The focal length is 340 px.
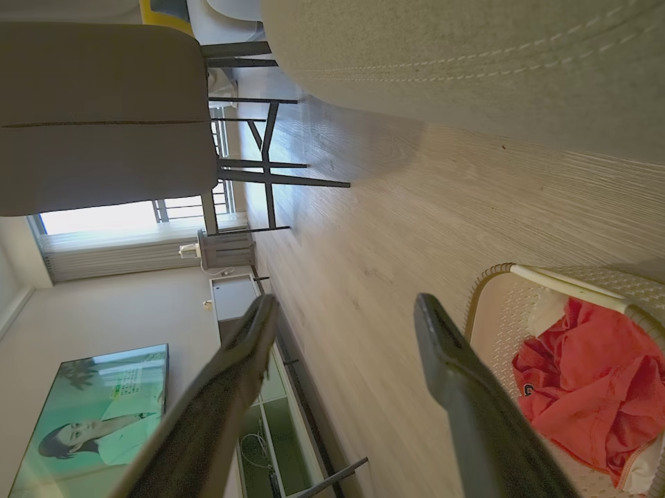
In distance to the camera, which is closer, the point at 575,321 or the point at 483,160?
the point at 575,321

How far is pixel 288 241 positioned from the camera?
2.215 meters

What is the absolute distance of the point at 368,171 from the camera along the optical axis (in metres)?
0.997

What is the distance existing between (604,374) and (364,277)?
81.2 cm

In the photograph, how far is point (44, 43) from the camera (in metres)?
0.726

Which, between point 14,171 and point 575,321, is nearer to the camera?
point 575,321

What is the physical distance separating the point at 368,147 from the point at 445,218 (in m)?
0.387

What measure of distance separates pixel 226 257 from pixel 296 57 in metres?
3.937

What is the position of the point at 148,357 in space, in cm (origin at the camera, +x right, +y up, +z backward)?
(-150.2, -89.5, -285.0)

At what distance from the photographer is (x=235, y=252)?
13.359ft

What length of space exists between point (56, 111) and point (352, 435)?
5.008ft

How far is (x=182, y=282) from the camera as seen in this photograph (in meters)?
4.038

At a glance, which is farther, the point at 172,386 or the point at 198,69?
the point at 172,386

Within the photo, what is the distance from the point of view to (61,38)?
739 mm

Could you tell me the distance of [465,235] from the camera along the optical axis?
639 mm

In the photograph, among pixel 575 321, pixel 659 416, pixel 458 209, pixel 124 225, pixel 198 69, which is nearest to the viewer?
pixel 659 416

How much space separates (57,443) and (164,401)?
2.118 feet

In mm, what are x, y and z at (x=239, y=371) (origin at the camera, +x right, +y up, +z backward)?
(-23, -30, -86)

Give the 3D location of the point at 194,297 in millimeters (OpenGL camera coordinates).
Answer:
(-1488, -524, -3762)

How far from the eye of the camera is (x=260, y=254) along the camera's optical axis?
150.89 inches

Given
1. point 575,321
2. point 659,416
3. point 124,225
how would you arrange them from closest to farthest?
point 659,416 → point 575,321 → point 124,225

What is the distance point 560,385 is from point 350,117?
892mm

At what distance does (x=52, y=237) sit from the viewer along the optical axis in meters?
3.867
